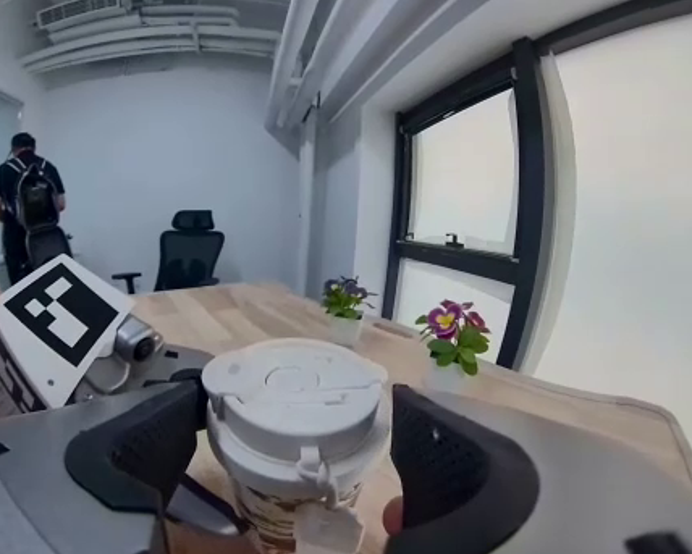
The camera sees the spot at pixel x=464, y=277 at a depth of 118.9 cm.
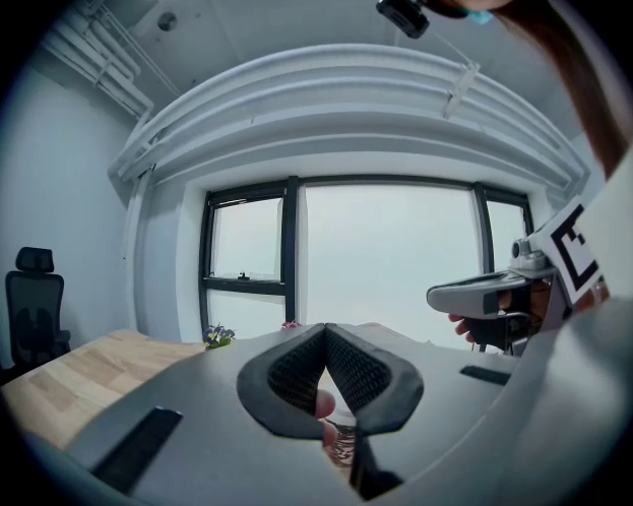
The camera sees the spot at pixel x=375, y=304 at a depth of 106.8 cm.
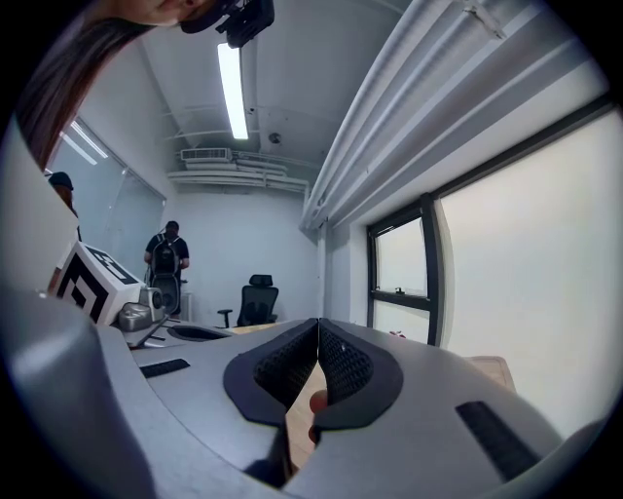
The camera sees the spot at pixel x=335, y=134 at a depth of 201.0 cm.
